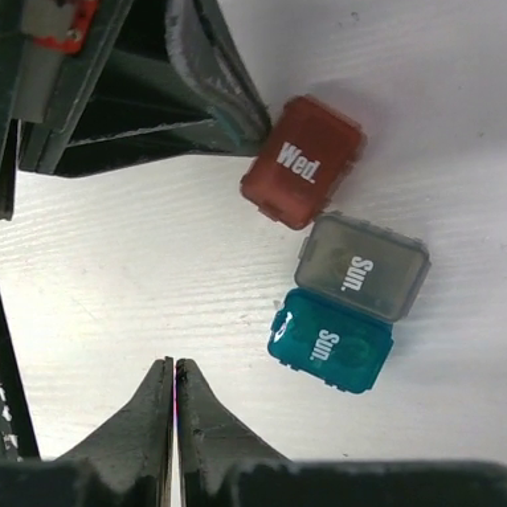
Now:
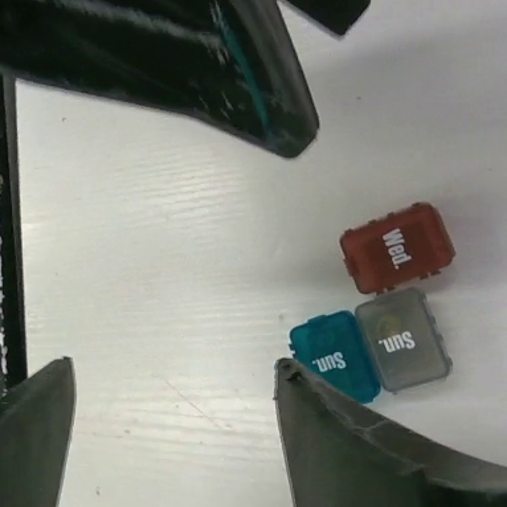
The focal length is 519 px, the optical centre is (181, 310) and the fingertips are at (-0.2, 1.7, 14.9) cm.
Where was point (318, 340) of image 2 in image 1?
[300, 331]
